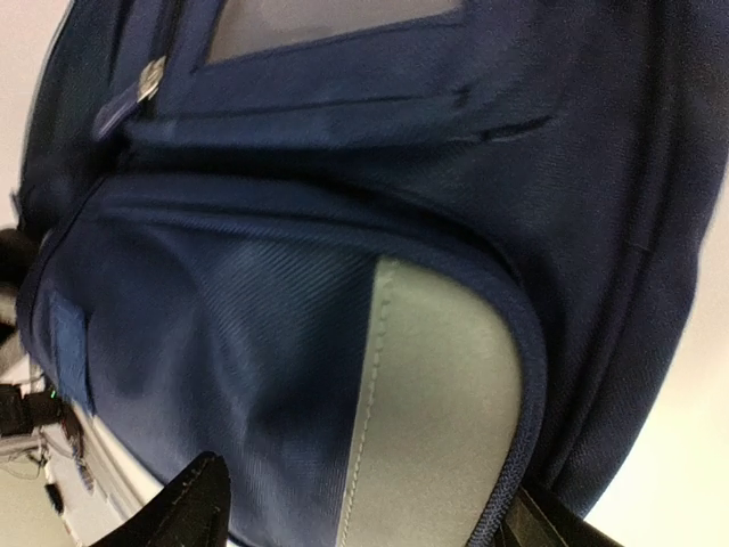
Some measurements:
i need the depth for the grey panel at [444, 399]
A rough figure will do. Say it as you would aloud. three inches
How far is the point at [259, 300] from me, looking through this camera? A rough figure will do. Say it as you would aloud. four inches
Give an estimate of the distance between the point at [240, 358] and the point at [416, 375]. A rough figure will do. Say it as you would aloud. two inches
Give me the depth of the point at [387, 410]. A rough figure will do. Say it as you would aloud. three inches
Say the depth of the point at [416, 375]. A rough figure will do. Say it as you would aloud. three inches
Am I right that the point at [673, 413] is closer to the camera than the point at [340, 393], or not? nope
